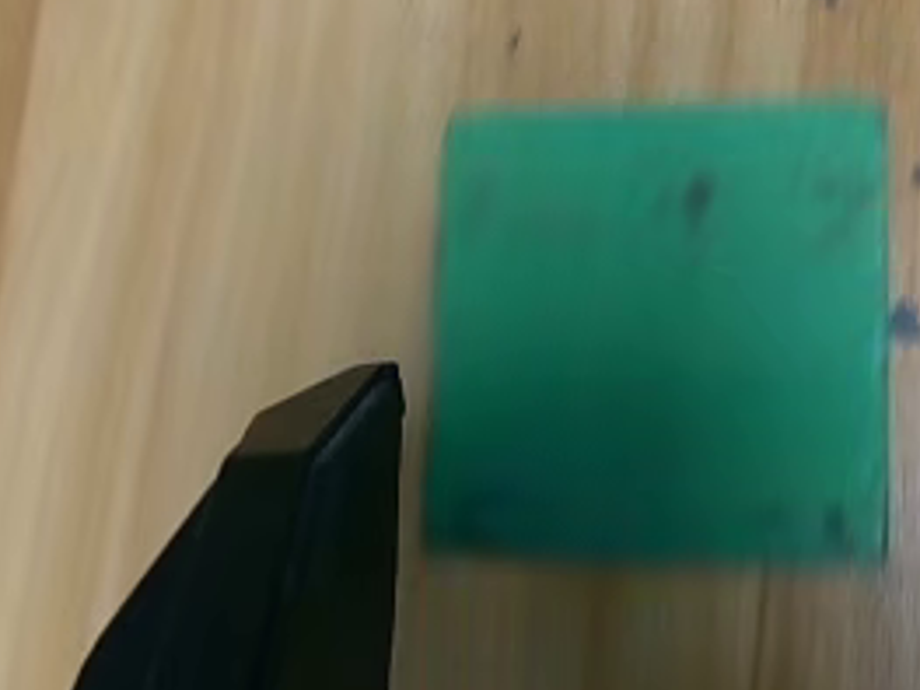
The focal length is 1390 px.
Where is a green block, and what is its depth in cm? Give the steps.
Position in the image: (659, 327)
Opposite edges: (432, 332), (893, 332)
Size in the image = 893 - 432 = 461 px
Physical size ≈ 5.1 cm
Depth = focal length * physical size / size in the image = 1390 * 5.1 / 461 = 15.4 cm
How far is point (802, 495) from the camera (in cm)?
14.5
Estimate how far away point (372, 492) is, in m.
0.11
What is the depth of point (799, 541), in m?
0.14
